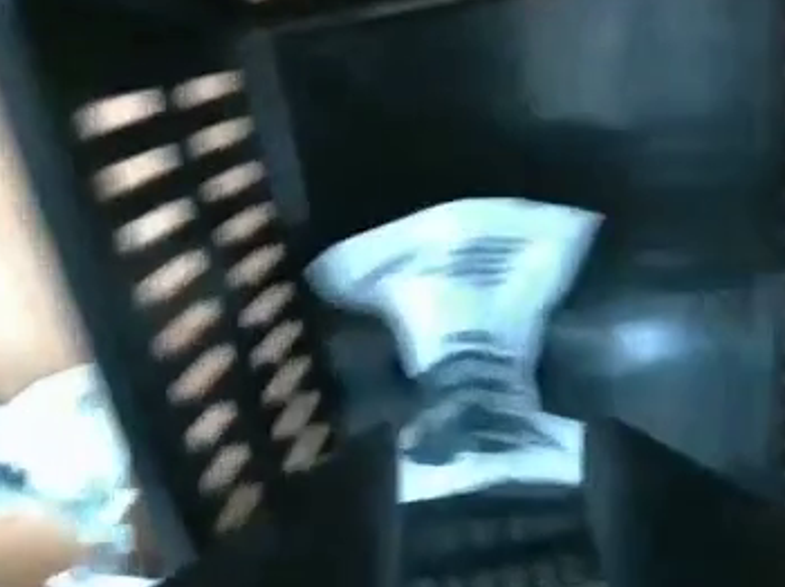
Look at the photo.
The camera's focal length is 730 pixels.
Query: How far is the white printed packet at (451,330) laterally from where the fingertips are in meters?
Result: Left: 0.005 metres.
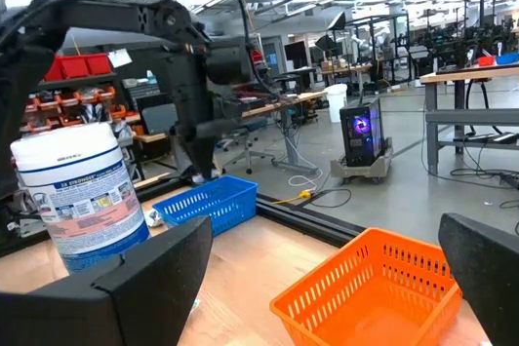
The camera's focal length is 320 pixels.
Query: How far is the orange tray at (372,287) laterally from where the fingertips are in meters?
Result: Right: 0.074 metres.
